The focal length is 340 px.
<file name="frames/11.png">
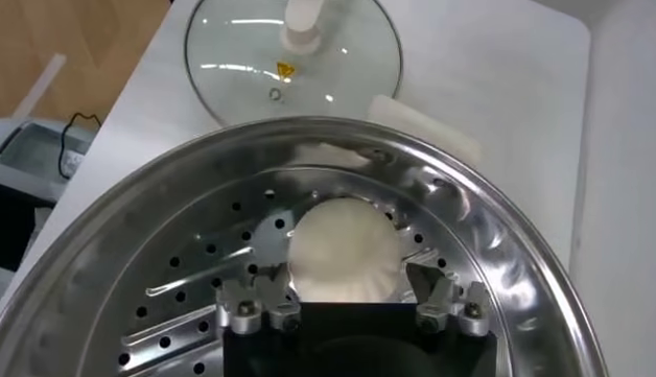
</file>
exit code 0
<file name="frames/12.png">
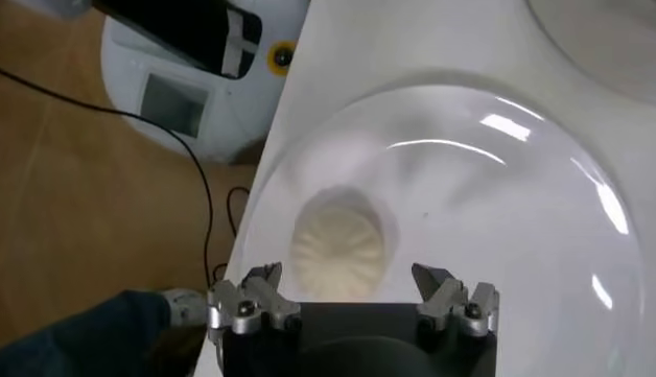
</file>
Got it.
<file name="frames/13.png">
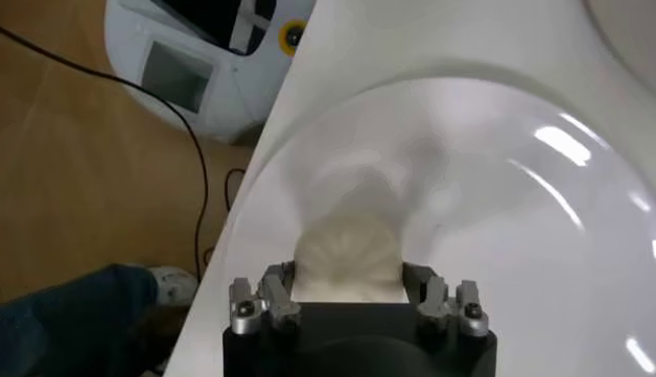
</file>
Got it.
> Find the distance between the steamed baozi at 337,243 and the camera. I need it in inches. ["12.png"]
Looks like 10.1 in.
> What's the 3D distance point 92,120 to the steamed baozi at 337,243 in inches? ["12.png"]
49.3 in
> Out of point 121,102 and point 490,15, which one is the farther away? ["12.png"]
My answer is point 121,102.
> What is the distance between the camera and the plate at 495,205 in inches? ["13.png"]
It's about 10.1 in away.
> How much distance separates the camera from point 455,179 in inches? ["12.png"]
The camera is 11.5 in from point 455,179.
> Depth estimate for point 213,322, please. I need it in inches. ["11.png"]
Depth: 8.8 in.
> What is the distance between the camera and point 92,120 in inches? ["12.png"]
It's roughly 46.0 in from the lens.
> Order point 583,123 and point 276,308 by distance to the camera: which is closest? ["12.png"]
Point 276,308 is the nearer one.
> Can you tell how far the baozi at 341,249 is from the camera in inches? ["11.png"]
It's 7.9 in away.
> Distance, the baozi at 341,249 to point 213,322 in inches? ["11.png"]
They're about 3.9 in apart.
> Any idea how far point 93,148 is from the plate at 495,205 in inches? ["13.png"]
I'd say 49.6 in.
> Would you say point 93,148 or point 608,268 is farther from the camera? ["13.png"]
I think point 93,148.
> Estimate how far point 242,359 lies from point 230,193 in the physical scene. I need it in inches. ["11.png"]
Straight line: 5.3 in.
